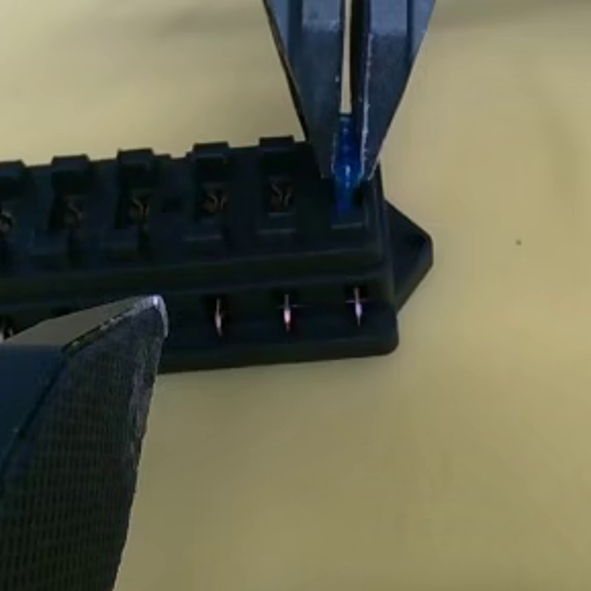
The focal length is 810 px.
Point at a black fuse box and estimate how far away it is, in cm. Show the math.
Pixel: (268, 273)
Endpoints: (185, 156), (202, 368)
Span in the image = √((202 − 185)² + (368 − 156)²) = 213 px
Real span ≈ 4.5 cm
Distance from the camera = focal length × real span / span in the image = 810 × 4.5 / 213 = 17.1 cm
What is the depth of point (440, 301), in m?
0.18
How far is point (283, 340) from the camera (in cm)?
16.5
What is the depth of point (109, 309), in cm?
9.7
